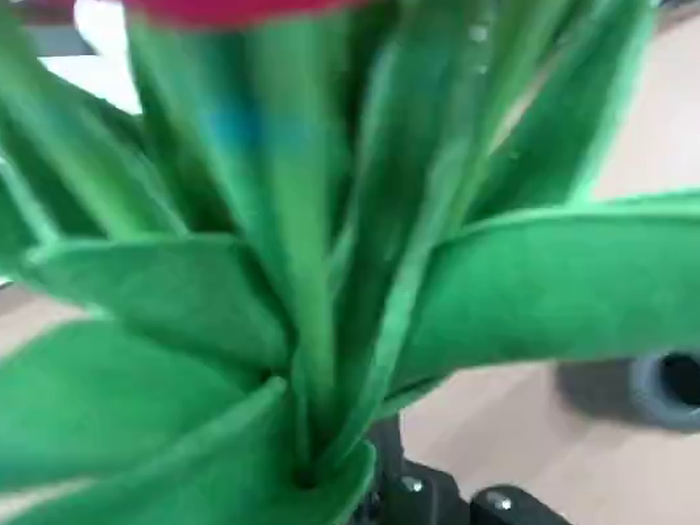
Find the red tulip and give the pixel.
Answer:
(312, 287)

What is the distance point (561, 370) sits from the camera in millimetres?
611

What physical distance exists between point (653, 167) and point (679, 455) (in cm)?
36.6

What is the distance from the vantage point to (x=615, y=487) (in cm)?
58.0

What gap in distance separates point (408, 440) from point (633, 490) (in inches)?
10.61

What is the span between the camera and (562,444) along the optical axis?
0.59m

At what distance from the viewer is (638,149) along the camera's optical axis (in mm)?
671

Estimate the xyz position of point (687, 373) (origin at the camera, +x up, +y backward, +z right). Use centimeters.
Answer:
(-9.9, -44.0, 30.2)

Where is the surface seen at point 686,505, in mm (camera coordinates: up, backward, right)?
(-284, -572, 391)

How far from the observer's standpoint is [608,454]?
58.9cm

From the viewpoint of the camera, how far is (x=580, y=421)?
1.965 ft

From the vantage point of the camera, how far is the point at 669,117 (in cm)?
67.9

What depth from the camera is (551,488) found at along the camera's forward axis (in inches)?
22.96

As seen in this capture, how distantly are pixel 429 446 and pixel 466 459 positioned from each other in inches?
1.80

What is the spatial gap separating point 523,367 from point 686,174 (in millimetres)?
345
